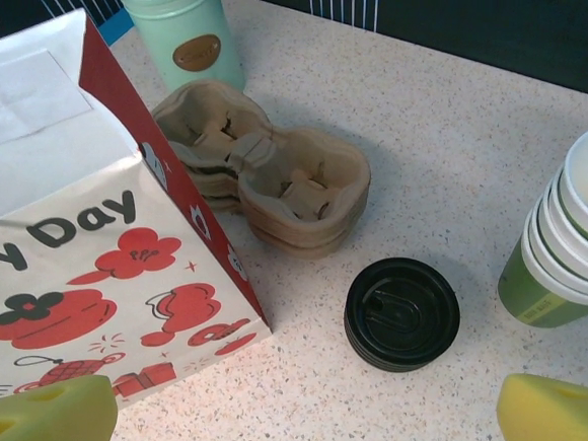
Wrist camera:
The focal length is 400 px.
- On which side of the glossy round black lid, left or right as the camera sees it, should a brace go so it doesn't tip when the gripper pulls it sideways?
[A] left
[B] right
- [A] left
- The bag at 96,279 lands on which side, right or left, if the image is flipped top-to-bottom?
[A] left
[B] right
- [A] left
- Suppose a camera move to centre the bag at 96,279 is too small. Which side of centre will the bag at 96,279 still be on, left or right?
[A] left
[B] right
- [A] left
- Moving sideways, through which edge could the glossy round black lid leave the frame only after the longer trip: left or right?
[A] left
[B] right
- [A] left
